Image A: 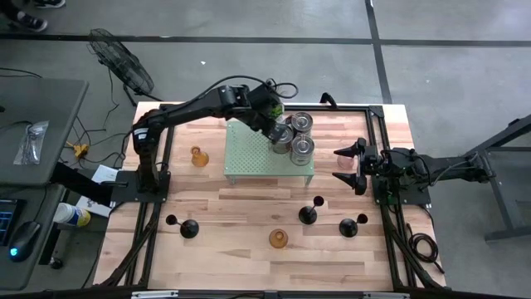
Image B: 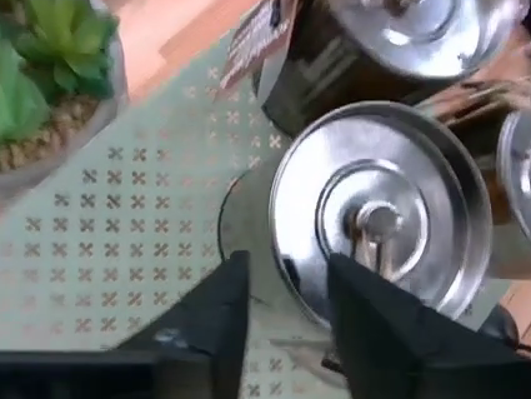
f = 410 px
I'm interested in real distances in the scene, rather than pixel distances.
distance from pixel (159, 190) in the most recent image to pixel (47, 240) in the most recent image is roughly 0.054m
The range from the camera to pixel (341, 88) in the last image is 0.153m.
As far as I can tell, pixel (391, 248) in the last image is 0.120m from the camera.
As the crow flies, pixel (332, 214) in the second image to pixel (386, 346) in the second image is 0.052m.
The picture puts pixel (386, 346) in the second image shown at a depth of 0.070m.
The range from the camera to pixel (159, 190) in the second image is 0.195m.
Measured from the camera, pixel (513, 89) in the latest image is 0.142m away.
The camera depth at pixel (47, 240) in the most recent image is 0.176m.
